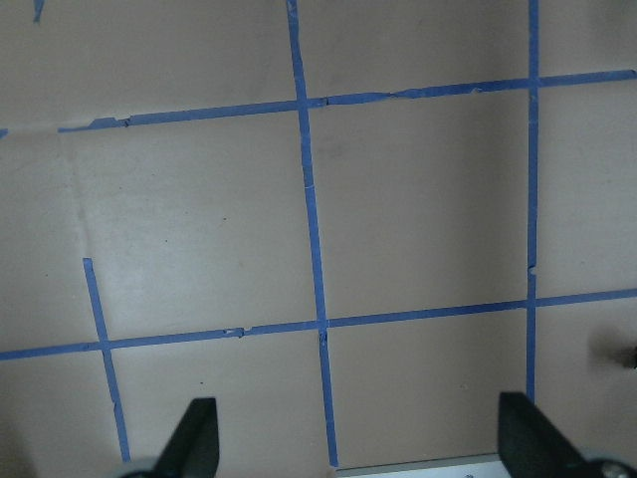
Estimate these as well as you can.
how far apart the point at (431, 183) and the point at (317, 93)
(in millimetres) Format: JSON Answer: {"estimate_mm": 153}
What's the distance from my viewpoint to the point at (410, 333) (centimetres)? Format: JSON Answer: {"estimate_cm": 53.1}
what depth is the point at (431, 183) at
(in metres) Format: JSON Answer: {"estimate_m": 0.495}
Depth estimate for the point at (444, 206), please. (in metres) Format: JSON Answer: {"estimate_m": 0.501}
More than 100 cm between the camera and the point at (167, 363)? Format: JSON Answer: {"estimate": false}
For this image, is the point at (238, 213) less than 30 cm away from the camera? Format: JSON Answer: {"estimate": false}
